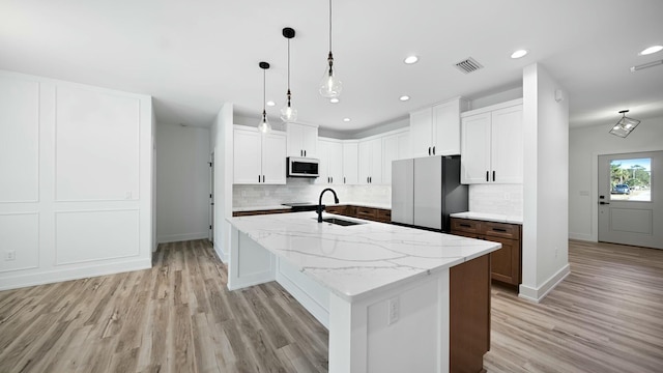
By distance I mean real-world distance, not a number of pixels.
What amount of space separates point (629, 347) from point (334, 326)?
2603 millimetres

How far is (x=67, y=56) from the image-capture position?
2.62m

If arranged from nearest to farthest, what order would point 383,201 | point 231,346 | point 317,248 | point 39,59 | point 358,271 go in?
point 358,271
point 317,248
point 231,346
point 39,59
point 383,201

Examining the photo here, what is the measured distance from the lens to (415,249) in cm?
153

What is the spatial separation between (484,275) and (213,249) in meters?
4.72

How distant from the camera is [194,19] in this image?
2014mm

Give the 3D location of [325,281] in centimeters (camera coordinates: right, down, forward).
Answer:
(-2, 39, 103)

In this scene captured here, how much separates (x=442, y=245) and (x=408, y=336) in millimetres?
674

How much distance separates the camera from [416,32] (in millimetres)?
2176

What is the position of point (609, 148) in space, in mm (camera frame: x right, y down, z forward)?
(5937, -807, 5355)

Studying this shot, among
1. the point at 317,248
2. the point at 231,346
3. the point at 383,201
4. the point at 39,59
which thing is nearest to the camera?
the point at 317,248

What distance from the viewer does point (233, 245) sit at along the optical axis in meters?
2.99

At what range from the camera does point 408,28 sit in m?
2.12

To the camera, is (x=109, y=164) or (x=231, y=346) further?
(x=109, y=164)

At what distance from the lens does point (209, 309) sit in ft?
8.40

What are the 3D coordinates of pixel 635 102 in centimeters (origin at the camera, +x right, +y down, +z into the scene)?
(471, -131, 389)

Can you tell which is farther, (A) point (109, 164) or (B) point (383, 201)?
(B) point (383, 201)

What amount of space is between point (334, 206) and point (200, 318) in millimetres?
3392

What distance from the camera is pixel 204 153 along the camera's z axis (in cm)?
593

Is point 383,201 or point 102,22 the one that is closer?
point 102,22

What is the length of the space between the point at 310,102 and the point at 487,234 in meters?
3.15

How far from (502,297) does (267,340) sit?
260 cm

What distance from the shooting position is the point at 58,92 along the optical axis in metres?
3.25
